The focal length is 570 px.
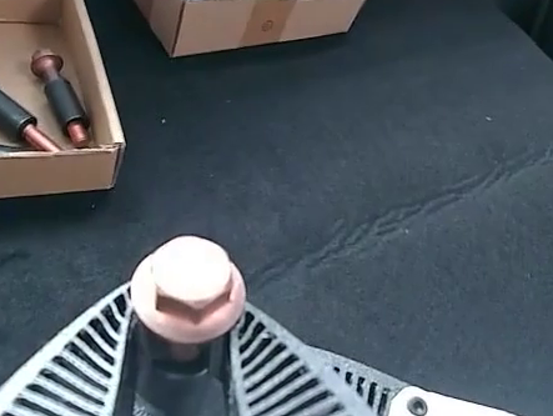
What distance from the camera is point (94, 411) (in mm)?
86

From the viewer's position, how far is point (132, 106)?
336 mm

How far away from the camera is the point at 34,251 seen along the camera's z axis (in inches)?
10.45

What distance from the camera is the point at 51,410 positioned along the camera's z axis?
0.09 metres

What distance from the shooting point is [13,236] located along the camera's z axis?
264 millimetres

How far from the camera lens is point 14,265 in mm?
258

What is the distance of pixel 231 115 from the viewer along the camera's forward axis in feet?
1.20
